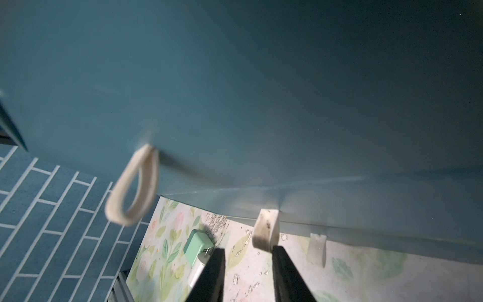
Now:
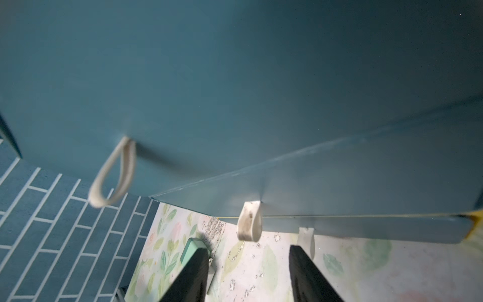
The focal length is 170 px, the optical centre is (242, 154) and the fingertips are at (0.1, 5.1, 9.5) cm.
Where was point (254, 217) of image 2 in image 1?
[273, 228]
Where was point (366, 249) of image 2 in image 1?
[379, 257]
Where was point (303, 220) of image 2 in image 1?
[314, 227]
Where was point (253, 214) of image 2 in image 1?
[271, 225]
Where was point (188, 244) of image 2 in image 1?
[192, 236]
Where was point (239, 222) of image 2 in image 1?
[254, 228]
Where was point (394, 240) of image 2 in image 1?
[411, 254]
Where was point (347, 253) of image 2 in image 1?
[358, 258]
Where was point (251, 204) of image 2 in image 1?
[268, 212]
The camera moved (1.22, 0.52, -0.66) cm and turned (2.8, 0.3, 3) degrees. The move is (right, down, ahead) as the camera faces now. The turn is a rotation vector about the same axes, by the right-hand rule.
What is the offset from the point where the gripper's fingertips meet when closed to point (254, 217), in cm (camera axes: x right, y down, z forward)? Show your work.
Same point in image 1: (273, 228)
Lens distortion: small
Corrected for the turn = (273, 228) rotated by (-2.8, -0.3, -3) degrees = (277, 236)
Disparity in x = 277 − 254 = 23 px
Pixels from centre = 277 − 242 = 35 px
Depth = (focal length × move right − pixels from centre × move ahead) / disparity = (170 × 1.22 − 35 × (-0.66)) / 23 = (207.4 − (-23.1)) / 23 = 230.5 / 23 = 10.0 cm
Right of the camera ≈ 0.7 cm
Down from the camera ≈ 3.5 cm
Offset = (right, down, depth) − fingertips = (0.7, 3.5, 10.0) − (0.1, 5.1, 9.5) = (0.6, -1.6, 0.5) cm
Would the fingertips close on that exact spot? maybe
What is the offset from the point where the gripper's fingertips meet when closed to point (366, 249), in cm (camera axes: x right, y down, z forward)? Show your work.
Same point in image 1: (379, 257)
Lens distortion: small
Corrected for the turn = (379, 257) rotated by (-2.8, -0.3, -3) degrees = (387, 261)
Disparity in x = 387 − 366 = 21 px
Pixels from centre = 387 − 242 = 145 px
Depth = (focal length × move right − pixels from centre × move ahead) / disparity = (170 × 1.22 − 145 × (-0.66)) / 21 = (207.4 − (-95.7)) / 21 = 303.1 / 21 = 14.4 cm
Right of the camera ≈ 10.6 cm
Down from the camera ≈ 7.5 cm
Offset = (right, down, depth) − fingertips = (10.6, 7.5, 14.4) − (0.1, 5.1, 9.5) = (10.5, 2.4, 4.9) cm
Would the fingertips close on that exact spot? no
